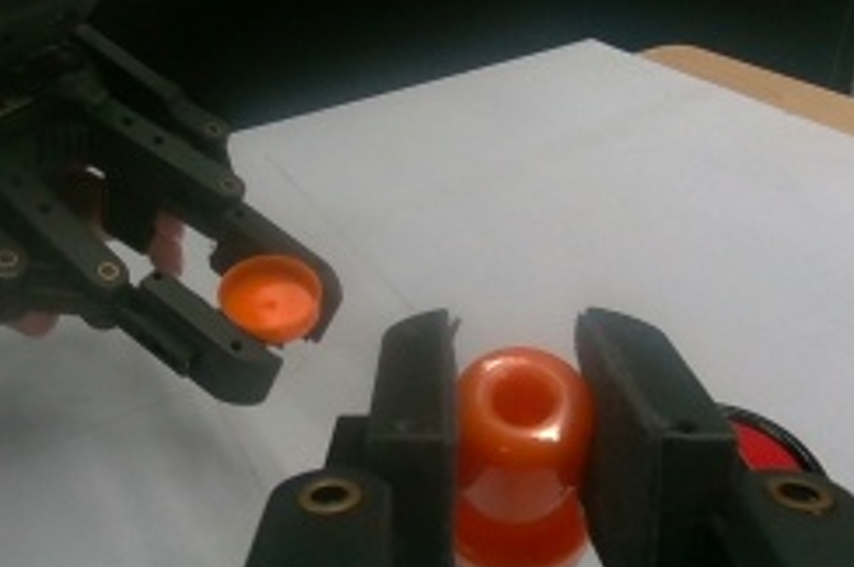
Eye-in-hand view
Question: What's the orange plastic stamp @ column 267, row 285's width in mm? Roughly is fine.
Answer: 25

